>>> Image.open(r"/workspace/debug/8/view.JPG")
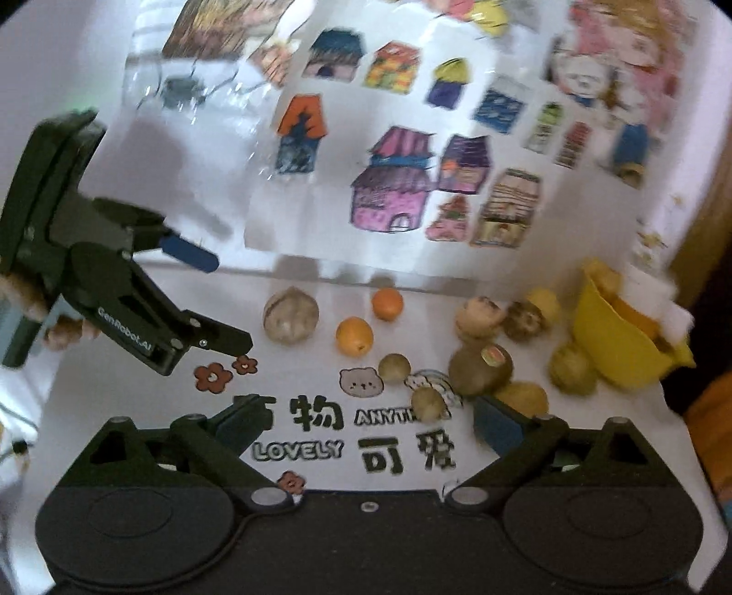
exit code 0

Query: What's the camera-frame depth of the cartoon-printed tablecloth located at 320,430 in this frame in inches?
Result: ~9.6 in.
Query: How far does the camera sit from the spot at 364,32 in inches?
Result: ~8.3 in.
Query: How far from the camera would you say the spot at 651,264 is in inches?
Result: ~12.8 in.
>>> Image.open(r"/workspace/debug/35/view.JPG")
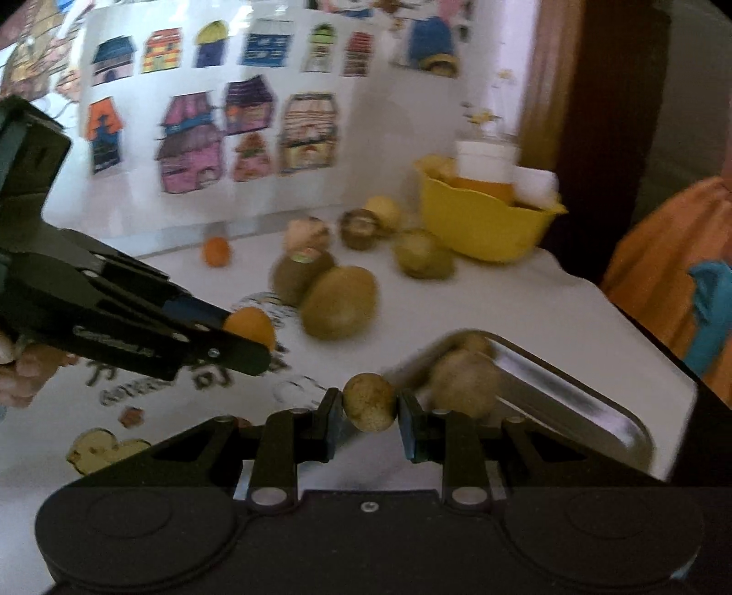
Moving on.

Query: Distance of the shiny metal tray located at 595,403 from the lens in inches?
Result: ~8.8 in.
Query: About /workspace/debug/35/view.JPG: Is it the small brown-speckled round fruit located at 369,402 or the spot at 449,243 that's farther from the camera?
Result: The spot at 449,243.
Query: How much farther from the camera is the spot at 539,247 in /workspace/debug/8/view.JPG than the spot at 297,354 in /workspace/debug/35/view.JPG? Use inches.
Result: 5.4 in.
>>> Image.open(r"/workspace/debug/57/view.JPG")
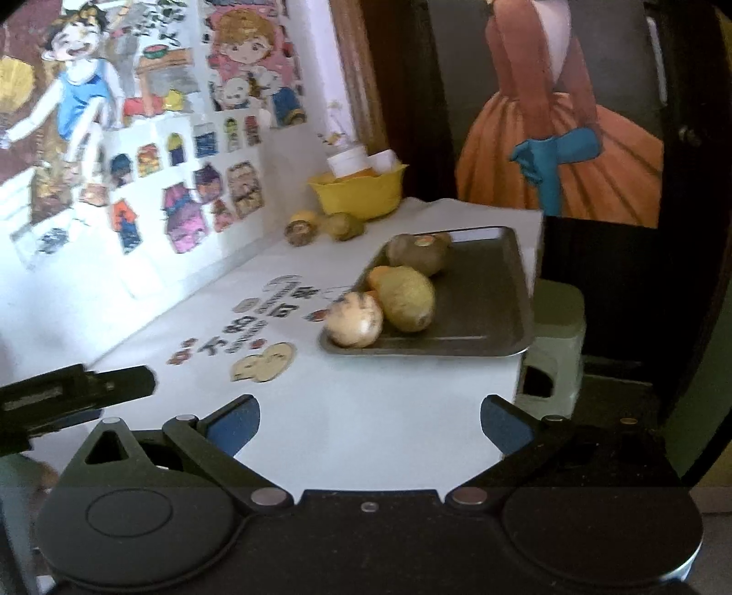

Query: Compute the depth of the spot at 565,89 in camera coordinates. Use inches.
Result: ~23.9 in.
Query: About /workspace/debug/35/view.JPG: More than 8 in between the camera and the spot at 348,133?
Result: Yes.
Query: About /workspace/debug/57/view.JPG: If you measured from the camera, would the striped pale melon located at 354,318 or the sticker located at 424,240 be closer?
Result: The striped pale melon.
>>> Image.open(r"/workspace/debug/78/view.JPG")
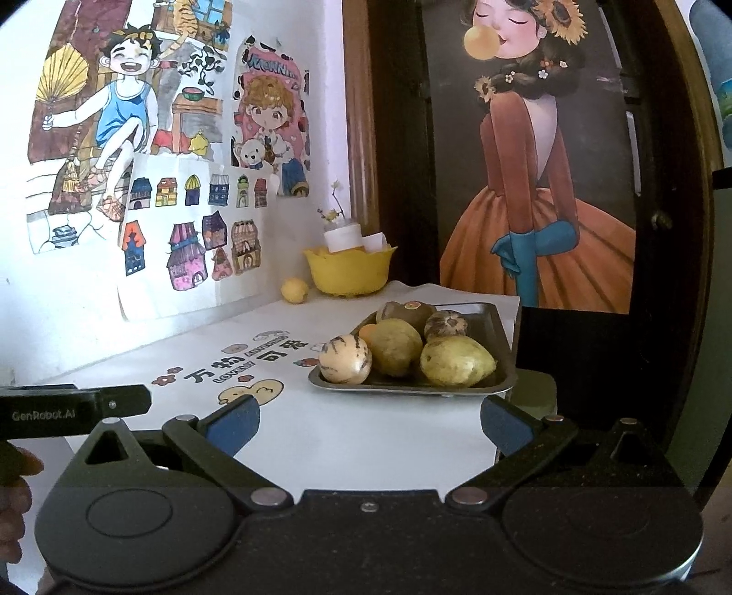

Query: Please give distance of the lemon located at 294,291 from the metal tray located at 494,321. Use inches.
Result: ~16.2 in.
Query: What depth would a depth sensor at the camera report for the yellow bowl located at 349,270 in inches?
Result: ~27.5 in.
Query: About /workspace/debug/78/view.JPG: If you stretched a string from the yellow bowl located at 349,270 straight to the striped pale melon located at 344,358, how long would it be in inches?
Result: ~15.8 in.
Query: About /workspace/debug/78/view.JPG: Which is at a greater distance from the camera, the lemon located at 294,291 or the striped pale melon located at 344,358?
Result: The lemon.
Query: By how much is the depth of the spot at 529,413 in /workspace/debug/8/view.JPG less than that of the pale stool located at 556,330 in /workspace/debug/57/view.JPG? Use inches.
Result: 18.5 in.
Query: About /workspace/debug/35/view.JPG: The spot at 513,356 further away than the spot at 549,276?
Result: No.
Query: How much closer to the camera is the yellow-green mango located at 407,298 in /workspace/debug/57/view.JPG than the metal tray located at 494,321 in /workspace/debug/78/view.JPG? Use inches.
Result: 5.5 in.
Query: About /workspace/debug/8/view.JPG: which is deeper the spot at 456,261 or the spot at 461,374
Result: The spot at 456,261.
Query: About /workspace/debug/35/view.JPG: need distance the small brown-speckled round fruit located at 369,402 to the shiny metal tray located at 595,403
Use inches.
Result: ~7.9 in.
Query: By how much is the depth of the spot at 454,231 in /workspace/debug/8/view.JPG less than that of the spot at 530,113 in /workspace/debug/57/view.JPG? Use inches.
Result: 13.2 in.
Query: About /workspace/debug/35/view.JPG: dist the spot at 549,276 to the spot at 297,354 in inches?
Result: ~14.1 in.
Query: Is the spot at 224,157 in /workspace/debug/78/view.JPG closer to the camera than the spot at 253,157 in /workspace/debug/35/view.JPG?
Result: No.
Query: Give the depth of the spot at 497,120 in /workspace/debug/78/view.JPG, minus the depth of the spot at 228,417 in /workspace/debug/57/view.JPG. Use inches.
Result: 28.1 in.
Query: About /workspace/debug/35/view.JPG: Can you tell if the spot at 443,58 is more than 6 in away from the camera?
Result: Yes.
